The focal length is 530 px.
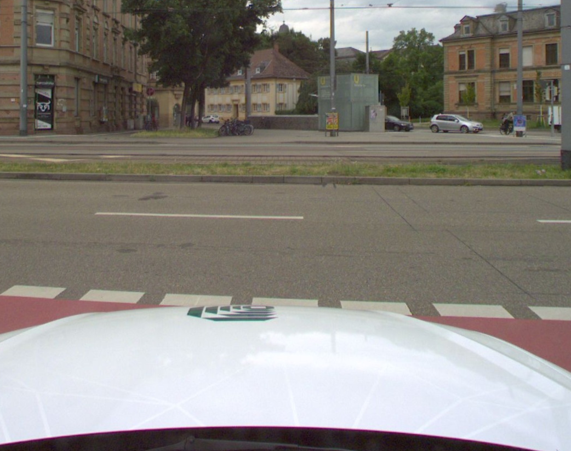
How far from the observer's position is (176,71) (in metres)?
34.5

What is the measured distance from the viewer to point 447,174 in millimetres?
10859

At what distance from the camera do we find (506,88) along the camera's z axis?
219 feet

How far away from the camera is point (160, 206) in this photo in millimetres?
8064

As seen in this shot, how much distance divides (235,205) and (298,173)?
2.85 meters

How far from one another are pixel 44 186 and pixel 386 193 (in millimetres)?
6291

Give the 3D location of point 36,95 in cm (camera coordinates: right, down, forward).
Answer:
(-1385, -690, 2734)

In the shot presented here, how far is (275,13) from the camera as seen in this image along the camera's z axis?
2955 cm

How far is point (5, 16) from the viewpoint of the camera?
25668 millimetres

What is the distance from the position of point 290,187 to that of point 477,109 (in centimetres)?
6504

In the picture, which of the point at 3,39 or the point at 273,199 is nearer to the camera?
the point at 273,199

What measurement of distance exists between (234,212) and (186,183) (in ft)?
9.33

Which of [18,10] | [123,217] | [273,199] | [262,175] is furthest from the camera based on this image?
[18,10]

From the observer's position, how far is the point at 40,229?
6536mm

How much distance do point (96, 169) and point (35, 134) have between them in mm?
19170

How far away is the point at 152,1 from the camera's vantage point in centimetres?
2583

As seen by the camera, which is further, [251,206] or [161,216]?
[251,206]

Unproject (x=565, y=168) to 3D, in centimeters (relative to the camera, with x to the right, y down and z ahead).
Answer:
(571, -124, 1176)

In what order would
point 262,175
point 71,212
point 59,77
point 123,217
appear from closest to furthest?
1. point 123,217
2. point 71,212
3. point 262,175
4. point 59,77

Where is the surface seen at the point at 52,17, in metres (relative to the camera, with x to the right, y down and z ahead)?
(-13.19, -11.33, 27.08)

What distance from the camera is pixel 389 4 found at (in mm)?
19995

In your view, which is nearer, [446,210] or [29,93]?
[446,210]

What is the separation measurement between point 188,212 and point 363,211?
2465 millimetres
